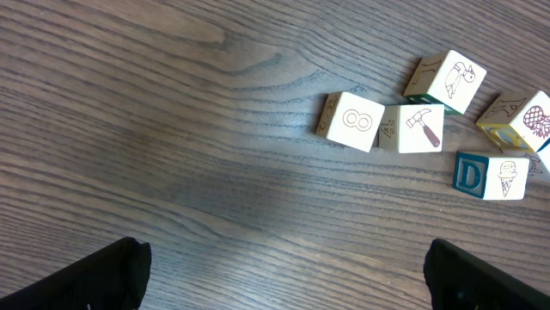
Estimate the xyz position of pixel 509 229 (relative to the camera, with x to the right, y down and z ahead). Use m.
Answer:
(0.192, 0.061, 0.228)

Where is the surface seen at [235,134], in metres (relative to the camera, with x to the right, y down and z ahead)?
(-0.028, -0.014, 0.191)

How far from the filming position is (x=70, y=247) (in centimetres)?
18.9

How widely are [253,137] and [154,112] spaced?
2.66 inches

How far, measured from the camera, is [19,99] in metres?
0.173

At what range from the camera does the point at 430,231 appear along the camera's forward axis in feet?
0.719

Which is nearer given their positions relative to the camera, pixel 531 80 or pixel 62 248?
pixel 62 248

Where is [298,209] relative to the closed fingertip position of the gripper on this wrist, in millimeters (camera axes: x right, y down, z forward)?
(17, 6, 109)

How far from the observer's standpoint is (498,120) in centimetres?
19.1

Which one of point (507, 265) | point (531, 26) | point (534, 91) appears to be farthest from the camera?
point (507, 265)

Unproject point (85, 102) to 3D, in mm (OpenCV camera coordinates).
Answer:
(-122, -34, 178)

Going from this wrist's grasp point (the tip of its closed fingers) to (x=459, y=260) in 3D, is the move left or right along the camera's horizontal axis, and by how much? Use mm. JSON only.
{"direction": "right", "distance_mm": 51}

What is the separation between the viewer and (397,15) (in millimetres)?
192

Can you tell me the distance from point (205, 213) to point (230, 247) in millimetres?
32

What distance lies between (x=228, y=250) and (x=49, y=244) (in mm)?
120

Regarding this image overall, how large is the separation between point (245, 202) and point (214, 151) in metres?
0.042

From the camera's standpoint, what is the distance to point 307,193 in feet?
0.666

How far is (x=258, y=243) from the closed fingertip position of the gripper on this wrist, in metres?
0.114

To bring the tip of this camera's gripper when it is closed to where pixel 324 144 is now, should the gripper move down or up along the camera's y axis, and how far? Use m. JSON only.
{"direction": "up", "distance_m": 0.042}

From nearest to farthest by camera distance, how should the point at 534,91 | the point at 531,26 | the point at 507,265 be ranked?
the point at 534,91, the point at 531,26, the point at 507,265

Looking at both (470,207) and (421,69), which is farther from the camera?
(470,207)

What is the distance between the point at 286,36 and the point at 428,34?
0.102 meters

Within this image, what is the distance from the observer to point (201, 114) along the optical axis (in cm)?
18.7

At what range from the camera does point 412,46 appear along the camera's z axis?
19.6 cm

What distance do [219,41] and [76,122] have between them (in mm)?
107

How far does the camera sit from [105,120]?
7.11 inches

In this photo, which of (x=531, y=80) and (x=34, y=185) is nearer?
(x=34, y=185)
